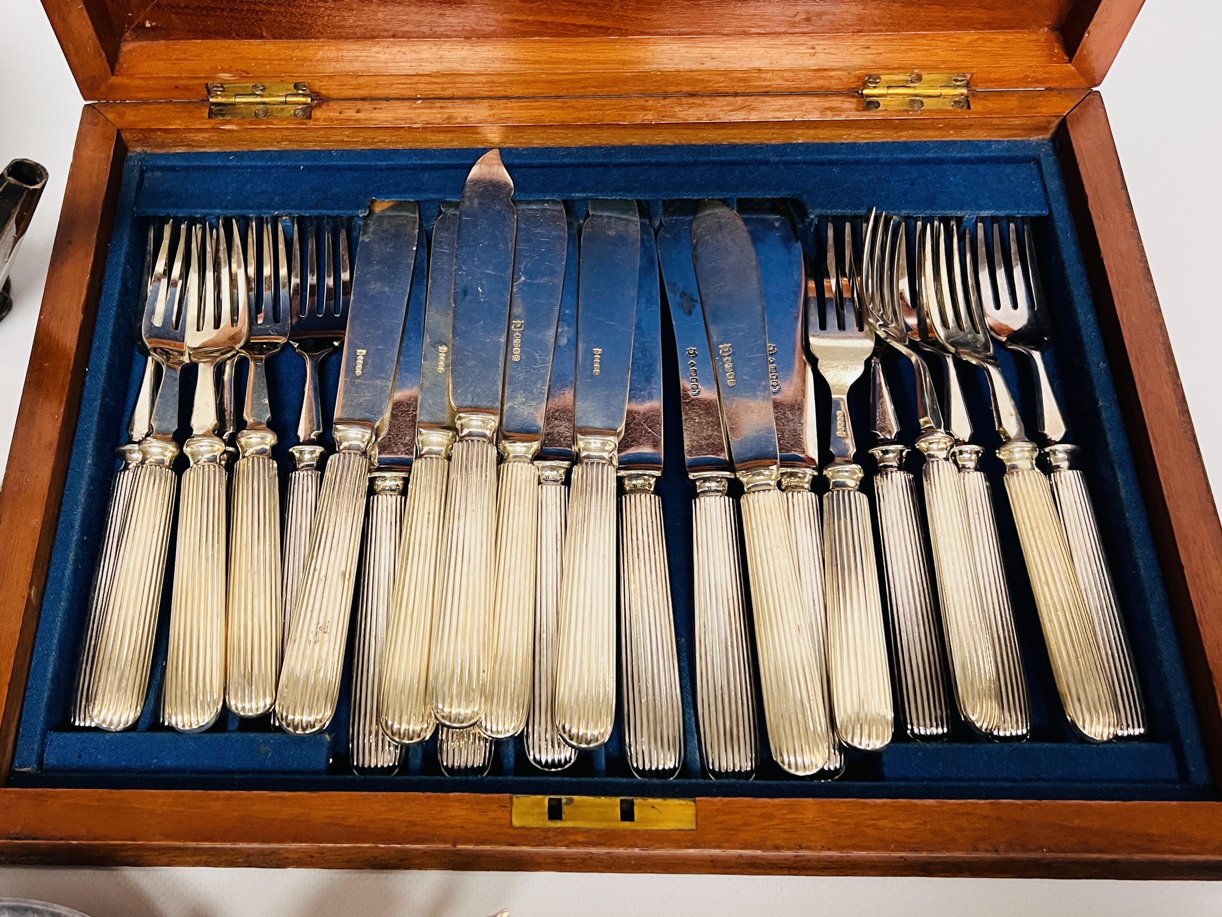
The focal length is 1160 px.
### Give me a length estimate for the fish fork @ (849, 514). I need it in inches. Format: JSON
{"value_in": 6.9}

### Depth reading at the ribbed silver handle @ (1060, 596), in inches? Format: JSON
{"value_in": 14.7}

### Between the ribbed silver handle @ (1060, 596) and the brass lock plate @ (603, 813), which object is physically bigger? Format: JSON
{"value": "ribbed silver handle"}

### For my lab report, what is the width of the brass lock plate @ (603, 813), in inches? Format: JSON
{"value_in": 0.4}

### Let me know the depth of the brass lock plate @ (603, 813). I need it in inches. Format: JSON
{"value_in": 13.5}

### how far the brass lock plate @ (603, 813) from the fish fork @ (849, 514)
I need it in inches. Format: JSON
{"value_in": 5.1}

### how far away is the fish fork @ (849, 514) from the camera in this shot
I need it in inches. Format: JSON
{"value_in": 15.3}

